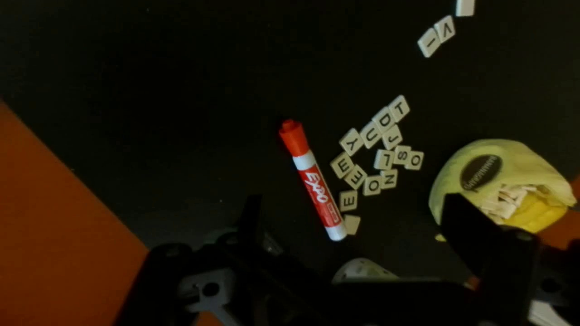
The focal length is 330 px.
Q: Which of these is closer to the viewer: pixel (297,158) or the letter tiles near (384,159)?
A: Pixel (297,158).
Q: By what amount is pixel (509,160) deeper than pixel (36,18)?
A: 5.8in.
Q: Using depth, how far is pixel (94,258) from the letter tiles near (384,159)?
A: 22.4in.
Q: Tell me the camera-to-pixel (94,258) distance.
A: 24.2in.
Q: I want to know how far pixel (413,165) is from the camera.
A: 13.2in.
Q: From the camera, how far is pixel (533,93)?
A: 15.2in.
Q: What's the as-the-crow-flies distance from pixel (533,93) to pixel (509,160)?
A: 4.5in.
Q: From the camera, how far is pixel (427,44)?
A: 11.8in.
